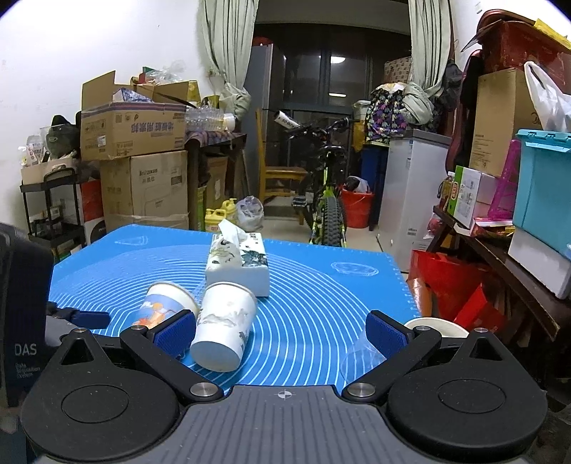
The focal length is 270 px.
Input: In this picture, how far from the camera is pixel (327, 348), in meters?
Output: roughly 0.292 m
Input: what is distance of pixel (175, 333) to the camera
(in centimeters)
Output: roughly 10.9 cm
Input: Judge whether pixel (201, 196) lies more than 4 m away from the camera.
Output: no
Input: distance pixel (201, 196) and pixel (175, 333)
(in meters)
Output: roughly 1.508 m
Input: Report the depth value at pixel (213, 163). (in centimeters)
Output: roughly 157.2 cm
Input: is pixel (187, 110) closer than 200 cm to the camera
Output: yes
